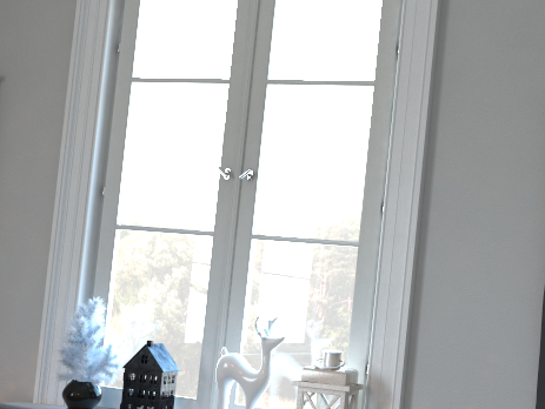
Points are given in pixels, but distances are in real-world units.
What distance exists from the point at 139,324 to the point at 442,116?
1.36 meters

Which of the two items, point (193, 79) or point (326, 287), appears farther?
point (193, 79)

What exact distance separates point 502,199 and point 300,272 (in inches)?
30.0

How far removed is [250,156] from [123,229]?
58 cm

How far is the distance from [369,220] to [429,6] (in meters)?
0.74

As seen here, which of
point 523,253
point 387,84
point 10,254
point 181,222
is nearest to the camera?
point 523,253

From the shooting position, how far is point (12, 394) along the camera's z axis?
4051 mm

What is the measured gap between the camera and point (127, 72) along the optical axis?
4.05 metres

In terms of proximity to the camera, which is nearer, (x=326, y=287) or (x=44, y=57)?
(x=326, y=287)

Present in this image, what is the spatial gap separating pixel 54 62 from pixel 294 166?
1093 mm

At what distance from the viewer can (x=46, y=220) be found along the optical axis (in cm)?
408

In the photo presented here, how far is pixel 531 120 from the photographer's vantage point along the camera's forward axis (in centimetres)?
330

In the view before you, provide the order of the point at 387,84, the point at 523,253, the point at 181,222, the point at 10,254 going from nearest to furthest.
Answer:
the point at 523,253 → the point at 387,84 → the point at 181,222 → the point at 10,254

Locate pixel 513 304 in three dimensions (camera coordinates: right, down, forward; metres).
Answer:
(0.76, 0.32, 3.25)

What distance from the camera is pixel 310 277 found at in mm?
3620

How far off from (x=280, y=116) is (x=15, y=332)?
1.32 m

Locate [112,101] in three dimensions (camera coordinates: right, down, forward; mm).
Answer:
(-602, -389, 4090)

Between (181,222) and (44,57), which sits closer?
(181,222)

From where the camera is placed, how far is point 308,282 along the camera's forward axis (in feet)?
11.9

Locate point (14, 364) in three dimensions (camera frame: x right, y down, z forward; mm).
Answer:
(-973, 613, 4063)

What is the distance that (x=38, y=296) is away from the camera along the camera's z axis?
4.05 metres

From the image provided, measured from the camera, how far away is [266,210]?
3727mm

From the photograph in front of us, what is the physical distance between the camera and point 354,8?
3.67 m
